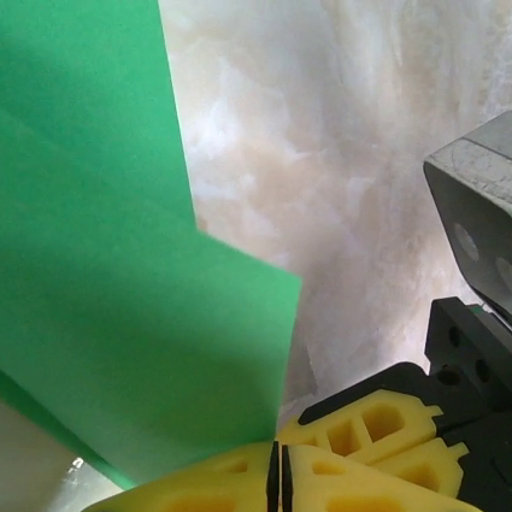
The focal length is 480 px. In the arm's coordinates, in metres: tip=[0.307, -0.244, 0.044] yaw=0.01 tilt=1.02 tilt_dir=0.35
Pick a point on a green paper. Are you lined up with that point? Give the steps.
Green paper: at (142, 330)
Spot straight below the gripper: (174, 428)
Error right in the picture ≈ -0.024 m
Error up in the picture ≈ 0.030 m
Picture right, in the arm's axes = (cos(yaw), sin(yaw)) = (cos(0.01), sin(0.01)) = (1.000, 0.010)
Picture up, in the arm's axes = (-sin(yaw), cos(yaw)) = (-0.010, 1.000)
Move = error right * picture right + error up * picture up = -0.024 * (1.000, 0.010) + 0.030 * (-0.010, 1.000) = (-0.024, 0.030) m
New position = tip + move = (0.307, -0.244) + (-0.024, 0.030) = (0.283, -0.214) m
Distance to move = sqrt((-0.024)^2 + 0.030^2) = 0.038 m
Lined up (within 0.02 m)? 0.038 >= 0.02, so no
